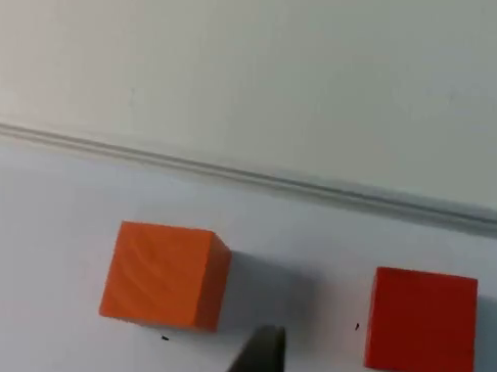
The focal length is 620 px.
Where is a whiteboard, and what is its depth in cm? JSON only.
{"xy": [458, 73], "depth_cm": 37.9}
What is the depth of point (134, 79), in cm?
39.7
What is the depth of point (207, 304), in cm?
31.9
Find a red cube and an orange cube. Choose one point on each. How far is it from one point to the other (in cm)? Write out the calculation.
Red cube: pixel (422, 313), depth ~ 29.2 cm
Orange cube: pixel (168, 275), depth ~ 30.6 cm
Gap in the image plane ~ 12.3 cm
Depth gap = 30.6 - 29.2 = 1.4 cm
Total distance = sqrt(gap in the image plane**2 + depth gap**2) = sqrt(12.3**2 + 1.4**2) = 12.4 cm
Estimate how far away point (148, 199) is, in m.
0.372
